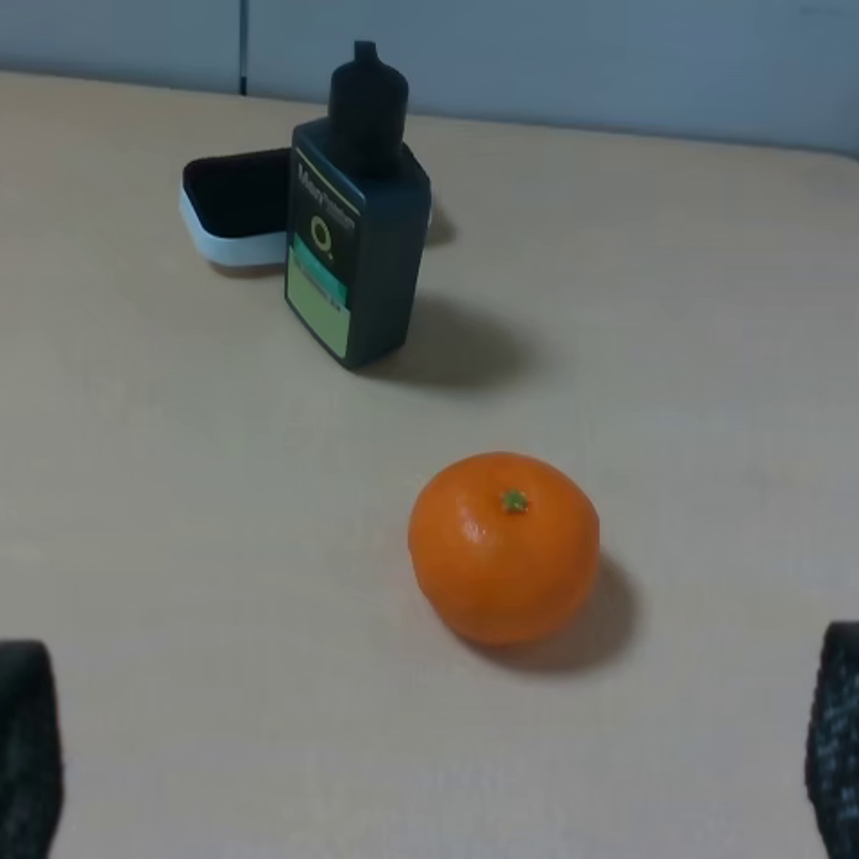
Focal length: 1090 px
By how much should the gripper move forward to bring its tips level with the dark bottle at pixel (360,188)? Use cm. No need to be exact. Close to 36cm.
